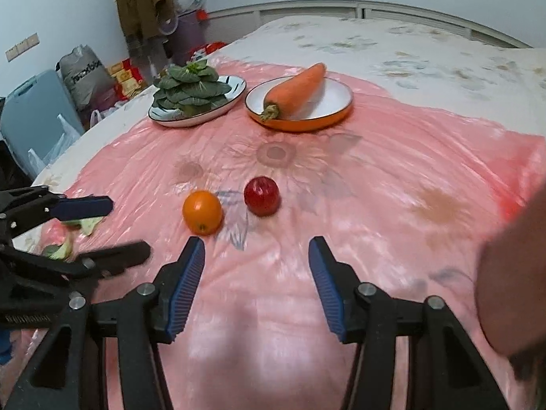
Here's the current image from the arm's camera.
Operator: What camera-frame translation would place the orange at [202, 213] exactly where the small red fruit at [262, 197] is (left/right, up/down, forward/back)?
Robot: Right by 2.2 inches, up by 0.6 inches, forward by 0.0 inches.
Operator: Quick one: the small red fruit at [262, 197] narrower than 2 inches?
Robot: Yes.
